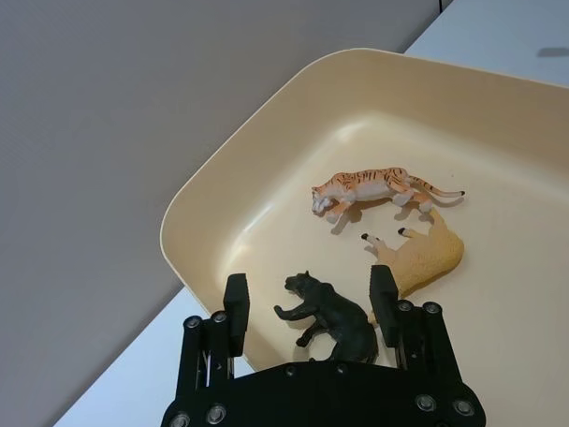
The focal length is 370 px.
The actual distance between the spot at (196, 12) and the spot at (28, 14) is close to 97 mm.
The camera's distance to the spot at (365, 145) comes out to 354 mm.
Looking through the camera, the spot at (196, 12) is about 245 mm away.
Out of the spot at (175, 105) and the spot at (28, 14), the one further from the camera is the spot at (175, 105).
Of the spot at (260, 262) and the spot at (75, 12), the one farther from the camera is the spot at (260, 262).
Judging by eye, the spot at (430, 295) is 256 mm from the camera.
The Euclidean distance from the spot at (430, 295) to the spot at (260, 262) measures 139 mm.
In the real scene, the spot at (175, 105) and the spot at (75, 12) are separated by 80 mm, point to point.
